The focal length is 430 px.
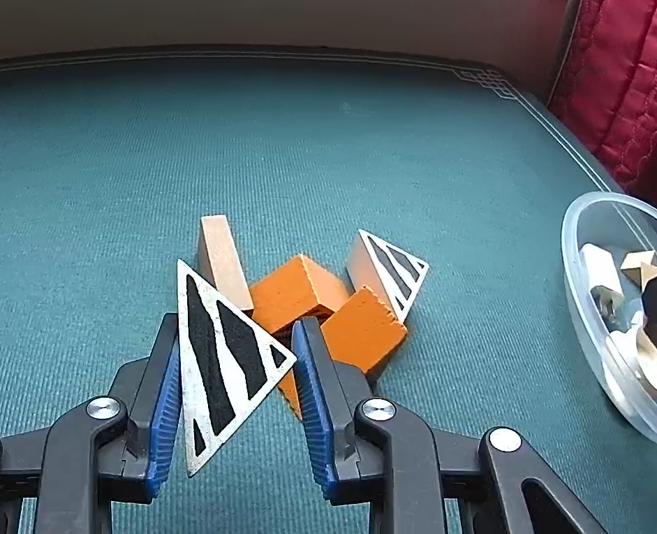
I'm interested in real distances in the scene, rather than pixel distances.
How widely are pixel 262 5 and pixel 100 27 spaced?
0.18 meters

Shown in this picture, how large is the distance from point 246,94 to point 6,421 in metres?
0.31

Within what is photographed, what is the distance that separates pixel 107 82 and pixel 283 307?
29.0 centimetres

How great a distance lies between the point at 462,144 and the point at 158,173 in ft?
0.86

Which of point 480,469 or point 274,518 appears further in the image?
point 274,518

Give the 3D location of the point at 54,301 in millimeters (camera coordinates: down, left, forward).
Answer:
(21, 137, 185)

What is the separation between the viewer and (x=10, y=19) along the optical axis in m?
0.30

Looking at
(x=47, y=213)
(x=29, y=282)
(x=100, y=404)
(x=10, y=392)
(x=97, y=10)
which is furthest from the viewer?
(x=97, y=10)

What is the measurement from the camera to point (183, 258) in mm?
223

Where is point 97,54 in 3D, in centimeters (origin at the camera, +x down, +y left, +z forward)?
(-22.1, 23.6, 36.2)

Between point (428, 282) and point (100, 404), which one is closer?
point (100, 404)

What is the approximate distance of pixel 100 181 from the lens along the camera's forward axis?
0.25 m

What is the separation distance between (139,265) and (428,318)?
0.522ft

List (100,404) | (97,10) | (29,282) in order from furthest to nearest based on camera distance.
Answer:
1. (97,10)
2. (29,282)
3. (100,404)

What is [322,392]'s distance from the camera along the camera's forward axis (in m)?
0.09

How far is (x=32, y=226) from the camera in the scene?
211mm

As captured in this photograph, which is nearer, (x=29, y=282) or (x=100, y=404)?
(x=100, y=404)

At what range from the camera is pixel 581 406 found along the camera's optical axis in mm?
212

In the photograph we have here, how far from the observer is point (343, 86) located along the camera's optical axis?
392 millimetres

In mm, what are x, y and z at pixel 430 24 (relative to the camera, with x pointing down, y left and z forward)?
(-289, -140, 463)

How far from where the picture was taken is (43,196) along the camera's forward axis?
22.7 centimetres

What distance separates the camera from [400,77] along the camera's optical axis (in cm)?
43.6

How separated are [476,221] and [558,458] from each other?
170 mm
